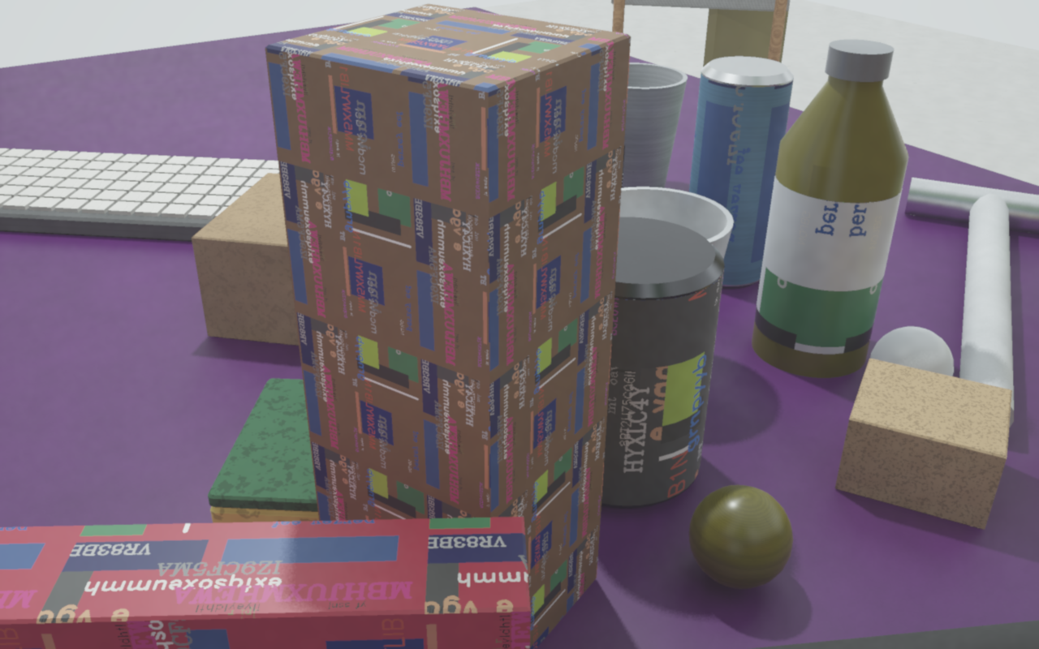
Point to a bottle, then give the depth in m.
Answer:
[832,220], 0.484 m

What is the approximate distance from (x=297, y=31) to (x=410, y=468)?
3.391 ft

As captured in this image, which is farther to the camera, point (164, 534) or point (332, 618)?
point (164, 534)

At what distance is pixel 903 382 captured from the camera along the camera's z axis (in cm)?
45.1

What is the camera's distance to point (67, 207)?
2.230 ft

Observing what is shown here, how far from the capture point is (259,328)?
55.0 centimetres

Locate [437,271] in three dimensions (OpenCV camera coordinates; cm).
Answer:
(-2.2, -1.5, 27.0)

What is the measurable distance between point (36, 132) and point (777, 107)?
25.82 inches

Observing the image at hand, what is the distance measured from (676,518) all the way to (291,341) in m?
0.243

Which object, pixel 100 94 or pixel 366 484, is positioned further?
pixel 100 94

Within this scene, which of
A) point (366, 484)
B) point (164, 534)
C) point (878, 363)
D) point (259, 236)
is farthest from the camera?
point (259, 236)

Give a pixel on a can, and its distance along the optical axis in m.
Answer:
[741,152], 0.570 m

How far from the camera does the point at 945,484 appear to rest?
419 millimetres

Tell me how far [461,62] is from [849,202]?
0.282 m

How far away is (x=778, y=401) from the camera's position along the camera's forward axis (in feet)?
1.663

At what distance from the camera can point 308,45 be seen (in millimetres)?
273

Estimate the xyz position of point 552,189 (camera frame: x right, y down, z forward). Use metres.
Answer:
(0.009, -0.038, 0.276)

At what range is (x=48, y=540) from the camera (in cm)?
27.0

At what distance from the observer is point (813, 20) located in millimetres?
5325
